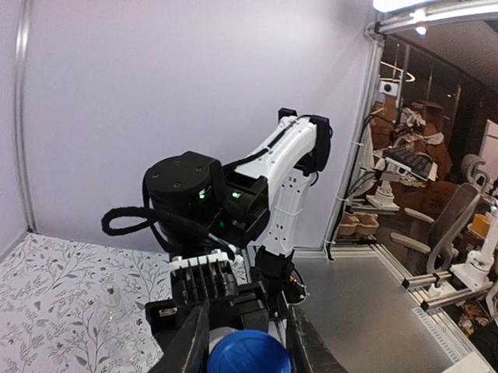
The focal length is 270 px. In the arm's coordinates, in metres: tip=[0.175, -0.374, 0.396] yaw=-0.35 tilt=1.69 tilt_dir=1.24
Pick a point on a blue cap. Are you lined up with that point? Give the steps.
Blue cap: at (249, 353)
Going straight down, the gripper lands: below the picture
Gap right in the picture ≈ -0.001 m
Gap up in the picture ≈ -0.027 m (measured parallel to the ground, though from here the point appears above the landing spot)
Picture right, in the arm's axes = (cos(yaw), sin(yaw)) = (cos(-0.35), sin(-0.35)) = (0.939, -0.343)
Picture up, in the arm's axes = (-sin(yaw), cos(yaw)) = (0.343, 0.939)
Move = gap right × picture right + gap up × picture up = -0.001 × (0.939, -0.343) + (-0.027) × (0.343, 0.939) = (-0.010, -0.025) m
New position = tip + move = (0.175, -0.374) + (-0.010, -0.025) = (0.165, -0.399) m
Length of the move = √((-0.010)² + (-0.025)²) = 0.027 m
Lined up (within 0.02 m)? 0.027 ≥ 0.02, so no
